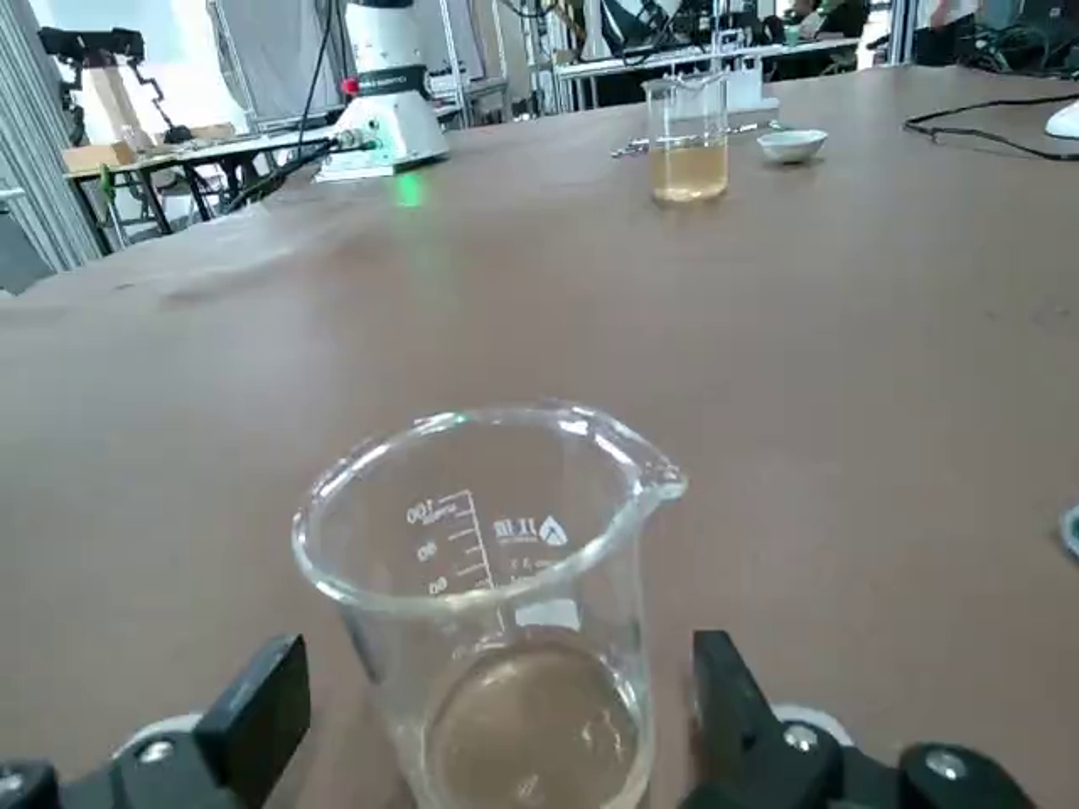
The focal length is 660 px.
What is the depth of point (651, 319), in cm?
35.7
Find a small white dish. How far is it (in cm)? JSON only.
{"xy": [796, 144], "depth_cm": 65.5}
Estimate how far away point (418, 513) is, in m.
0.137
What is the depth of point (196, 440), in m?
0.303
